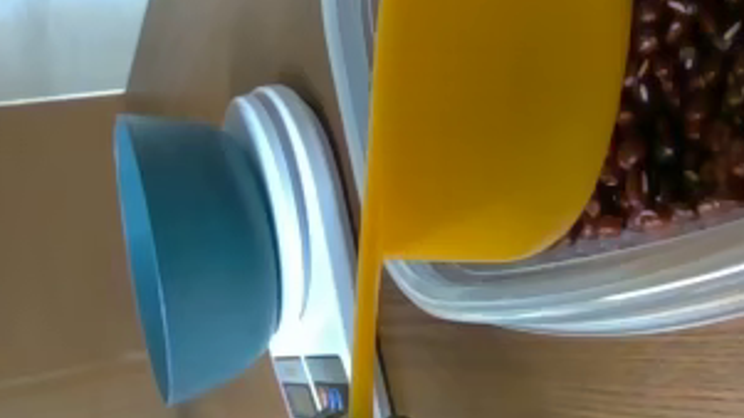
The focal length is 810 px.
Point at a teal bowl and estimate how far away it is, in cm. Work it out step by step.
Location: (194, 199)
Edges: (182, 123), (221, 382)
Size in the image = √((221 - 182)² + (382 - 123)²) = 262 px
True size ≈ 14.1 cm
Distance from the camera = focal length × true size / size in the image = 810 × 14.1 / 262 = 43.6 cm
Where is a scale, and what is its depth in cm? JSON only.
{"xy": [270, 119], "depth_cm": 44.2}
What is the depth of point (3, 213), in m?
1.177
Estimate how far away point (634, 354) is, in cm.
23.7
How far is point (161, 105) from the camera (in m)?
0.981
